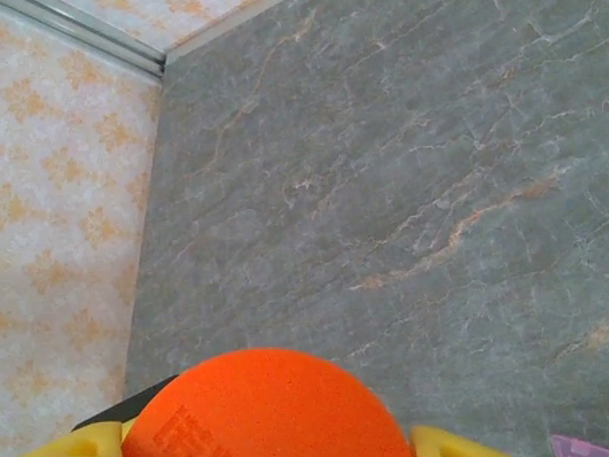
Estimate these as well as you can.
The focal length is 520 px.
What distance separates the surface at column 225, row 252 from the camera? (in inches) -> About 22 inches.
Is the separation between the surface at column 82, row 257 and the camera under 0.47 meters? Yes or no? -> No.
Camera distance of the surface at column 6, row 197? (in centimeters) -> 64 centimeters, roughly.
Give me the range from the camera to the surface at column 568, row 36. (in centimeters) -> Around 36 centimeters.
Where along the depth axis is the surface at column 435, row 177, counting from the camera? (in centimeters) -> Somewhere near 40 centimeters.
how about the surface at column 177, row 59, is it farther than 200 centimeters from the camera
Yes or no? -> No.
